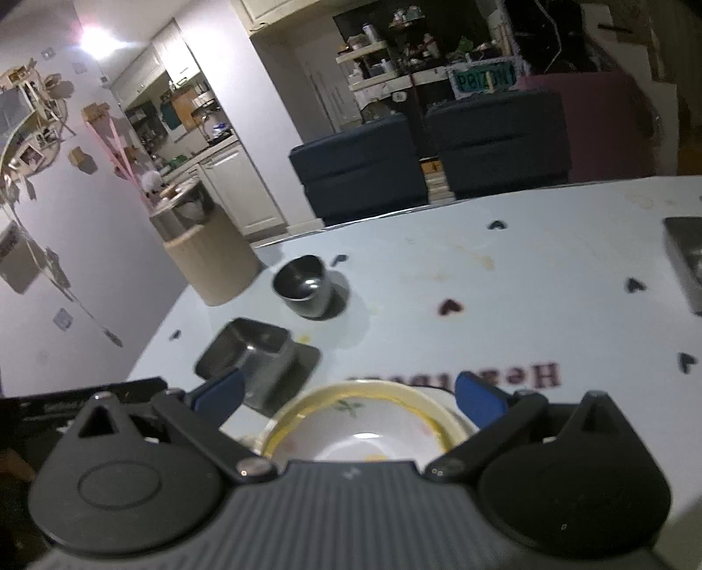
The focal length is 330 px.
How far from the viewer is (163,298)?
43.44 inches

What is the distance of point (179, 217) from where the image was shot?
0.464 meters

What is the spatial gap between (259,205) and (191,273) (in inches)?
78.35

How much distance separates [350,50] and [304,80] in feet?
1.582

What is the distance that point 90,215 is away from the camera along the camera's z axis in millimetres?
851

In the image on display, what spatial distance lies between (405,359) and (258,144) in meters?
2.061

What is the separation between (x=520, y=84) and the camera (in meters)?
1.225

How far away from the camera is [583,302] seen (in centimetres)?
28.7

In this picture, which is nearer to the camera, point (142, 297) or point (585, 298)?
point (585, 298)

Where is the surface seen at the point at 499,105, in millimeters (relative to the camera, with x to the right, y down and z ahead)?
(338, -445, 594)

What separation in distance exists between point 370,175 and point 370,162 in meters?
0.038

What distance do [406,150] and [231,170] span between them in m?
1.830

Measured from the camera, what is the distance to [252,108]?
1.751 metres

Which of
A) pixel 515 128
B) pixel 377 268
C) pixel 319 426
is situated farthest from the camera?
pixel 515 128

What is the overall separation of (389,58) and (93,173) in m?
1.597

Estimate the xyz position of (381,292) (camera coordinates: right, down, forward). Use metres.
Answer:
(0.039, -0.011, 0.429)

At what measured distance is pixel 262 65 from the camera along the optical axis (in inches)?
60.30

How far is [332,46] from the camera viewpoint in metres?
1.690

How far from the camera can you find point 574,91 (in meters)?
1.027

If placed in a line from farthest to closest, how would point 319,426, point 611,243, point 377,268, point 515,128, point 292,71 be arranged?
point 292,71 → point 515,128 → point 377,268 → point 611,243 → point 319,426

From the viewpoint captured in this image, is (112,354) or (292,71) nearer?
(112,354)

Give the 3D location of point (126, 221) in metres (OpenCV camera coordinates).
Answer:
(-0.835, -0.292, 0.976)

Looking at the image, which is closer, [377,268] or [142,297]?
[377,268]
